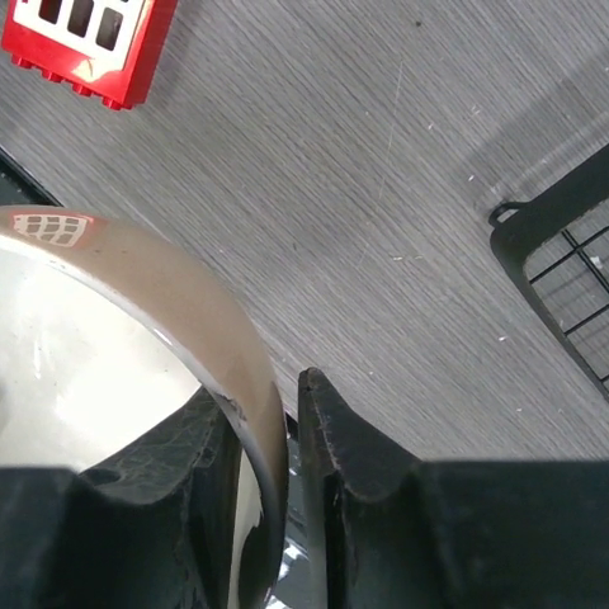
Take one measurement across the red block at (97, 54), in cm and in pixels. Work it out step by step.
Real size ≈ 6.8 cm
Opposite edges: (12, 54), (159, 54)
Size in pixels = 159 - 12 = 147 px
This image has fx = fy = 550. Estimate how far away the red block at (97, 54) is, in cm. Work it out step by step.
Distance from the camera = focal length · real size / size in pixels = 550 · 6.8 / 147 = 25.4 cm
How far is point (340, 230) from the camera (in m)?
0.304
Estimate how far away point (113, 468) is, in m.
0.078
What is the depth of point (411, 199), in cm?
29.4
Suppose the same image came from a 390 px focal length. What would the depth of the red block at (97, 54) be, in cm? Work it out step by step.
Distance from the camera = focal length · real size / size in pixels = 390 · 6.8 / 147 = 18.0 cm
